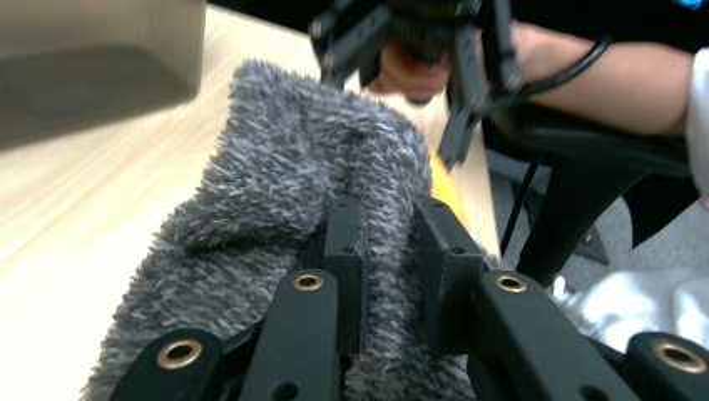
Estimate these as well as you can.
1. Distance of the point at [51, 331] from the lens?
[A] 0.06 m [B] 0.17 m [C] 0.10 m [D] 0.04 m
B
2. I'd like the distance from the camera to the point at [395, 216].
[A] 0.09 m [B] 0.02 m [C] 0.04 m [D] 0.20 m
A
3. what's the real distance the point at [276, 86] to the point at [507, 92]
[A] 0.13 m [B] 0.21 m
A
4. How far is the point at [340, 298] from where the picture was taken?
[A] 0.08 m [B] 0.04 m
A
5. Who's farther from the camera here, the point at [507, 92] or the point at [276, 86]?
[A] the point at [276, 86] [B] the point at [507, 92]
B
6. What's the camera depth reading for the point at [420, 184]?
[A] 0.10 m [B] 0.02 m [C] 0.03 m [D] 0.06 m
A
